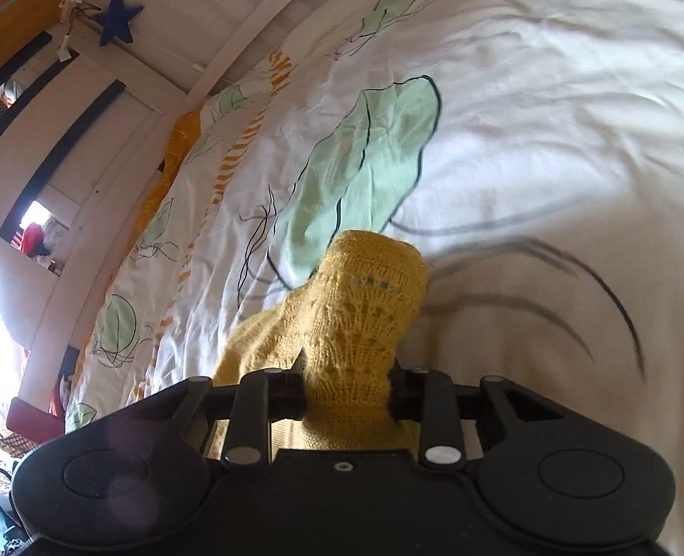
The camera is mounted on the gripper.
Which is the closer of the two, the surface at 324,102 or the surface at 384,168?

the surface at 384,168

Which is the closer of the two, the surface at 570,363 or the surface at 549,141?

the surface at 570,363

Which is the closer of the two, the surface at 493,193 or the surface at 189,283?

the surface at 493,193

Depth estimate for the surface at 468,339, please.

~0.140 m

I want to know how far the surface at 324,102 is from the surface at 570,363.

~0.490 m

